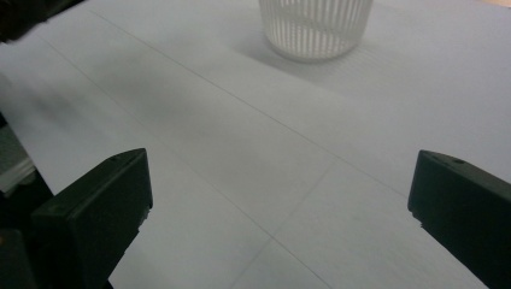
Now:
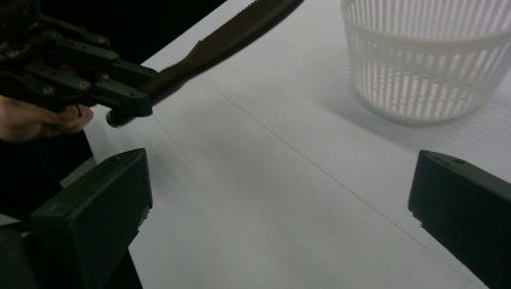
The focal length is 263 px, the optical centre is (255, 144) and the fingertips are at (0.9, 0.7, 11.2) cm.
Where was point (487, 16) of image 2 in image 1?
out of view
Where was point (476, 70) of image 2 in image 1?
[347, 21]
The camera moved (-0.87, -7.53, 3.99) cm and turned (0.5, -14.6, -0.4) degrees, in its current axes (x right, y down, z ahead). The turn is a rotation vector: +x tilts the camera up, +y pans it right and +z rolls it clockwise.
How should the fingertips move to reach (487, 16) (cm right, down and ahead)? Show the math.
Match in image 1: out of view, so can't triangulate
Depth by eye ≈ 21.2 cm
Right of the camera ≈ 18.9 cm
Down from the camera ≈ -10.4 cm
From the fingertips = (right, down, depth) - fingertips = (18.9, -10.4, 21.2) - (0.9, 0.7, 11.2) = (18.0, -11.1, 10.0) cm
Between the fingers? no
